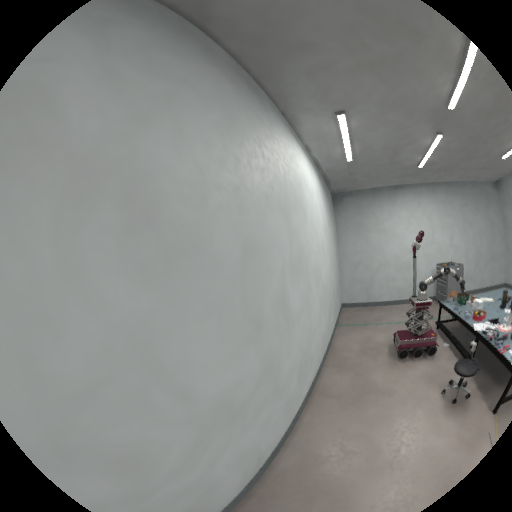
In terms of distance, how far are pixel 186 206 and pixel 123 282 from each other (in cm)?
28.0

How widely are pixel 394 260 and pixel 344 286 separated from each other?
1.480 metres

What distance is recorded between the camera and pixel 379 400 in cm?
111.5

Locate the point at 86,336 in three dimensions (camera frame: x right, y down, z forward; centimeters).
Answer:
(-33.6, 16.0, 22.7)

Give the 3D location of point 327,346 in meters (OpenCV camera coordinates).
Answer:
(1.056, 1.337, 2.344)

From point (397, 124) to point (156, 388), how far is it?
9.842 ft

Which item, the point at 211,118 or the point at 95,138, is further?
the point at 211,118

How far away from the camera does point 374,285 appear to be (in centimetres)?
389.5

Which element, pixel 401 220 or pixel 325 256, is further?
pixel 401 220

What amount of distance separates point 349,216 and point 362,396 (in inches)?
157.54

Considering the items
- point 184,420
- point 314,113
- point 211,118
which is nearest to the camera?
point 184,420

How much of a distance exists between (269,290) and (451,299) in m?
3.273

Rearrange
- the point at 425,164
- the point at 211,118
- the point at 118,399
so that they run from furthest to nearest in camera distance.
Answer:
the point at 425,164 → the point at 211,118 → the point at 118,399

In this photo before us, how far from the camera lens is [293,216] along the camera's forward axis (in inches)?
52.24

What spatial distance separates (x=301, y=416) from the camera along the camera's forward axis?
48.03 inches

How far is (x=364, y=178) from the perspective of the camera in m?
3.238

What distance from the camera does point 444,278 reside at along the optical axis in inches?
95.52

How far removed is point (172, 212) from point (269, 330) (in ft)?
2.303

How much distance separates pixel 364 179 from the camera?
10.802 ft

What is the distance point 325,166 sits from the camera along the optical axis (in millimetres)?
2797

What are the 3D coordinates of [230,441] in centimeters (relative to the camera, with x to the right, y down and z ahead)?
(-11.0, 80.0, 49.6)

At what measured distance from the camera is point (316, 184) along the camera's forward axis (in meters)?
2.488
